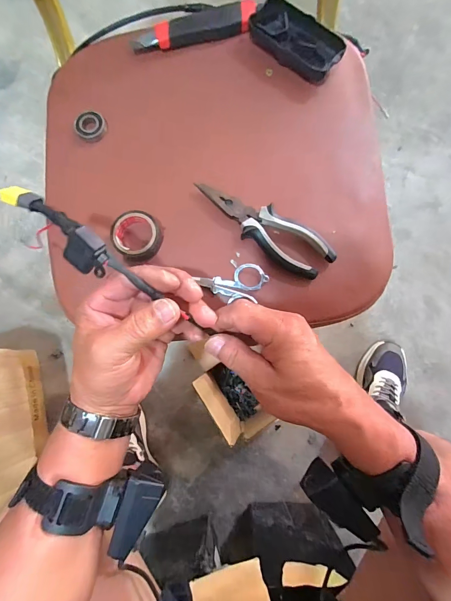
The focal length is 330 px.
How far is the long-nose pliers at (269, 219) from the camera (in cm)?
34.5
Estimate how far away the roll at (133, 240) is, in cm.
34.7
